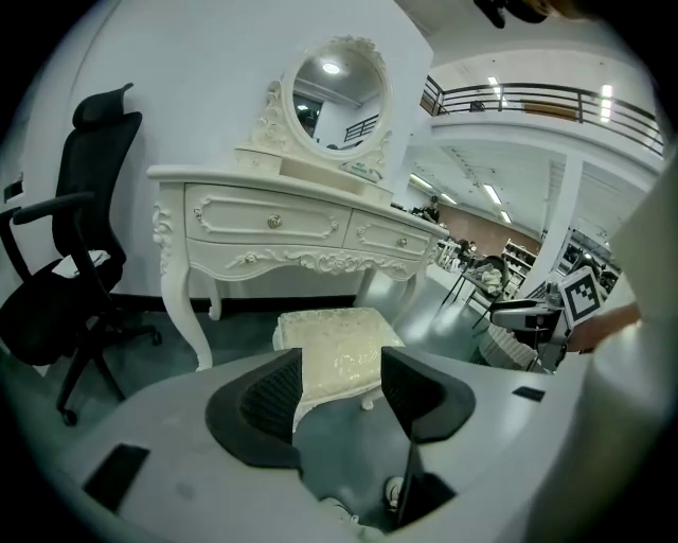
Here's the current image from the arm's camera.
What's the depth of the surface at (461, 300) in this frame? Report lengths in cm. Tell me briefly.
About 207 centimeters.
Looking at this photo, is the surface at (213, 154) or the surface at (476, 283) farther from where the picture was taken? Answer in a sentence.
The surface at (476, 283), it's more distant.
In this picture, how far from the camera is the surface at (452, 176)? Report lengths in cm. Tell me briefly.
About 375 centimeters from the camera.
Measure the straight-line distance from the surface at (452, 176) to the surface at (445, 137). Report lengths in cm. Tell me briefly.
Best guess: 219 centimeters.
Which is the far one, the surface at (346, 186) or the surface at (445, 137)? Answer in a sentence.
The surface at (445, 137), it's more distant.
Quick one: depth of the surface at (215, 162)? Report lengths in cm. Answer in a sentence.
It's 46 centimeters away.
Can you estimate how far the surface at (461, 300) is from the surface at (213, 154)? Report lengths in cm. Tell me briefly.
Roughly 294 centimeters.
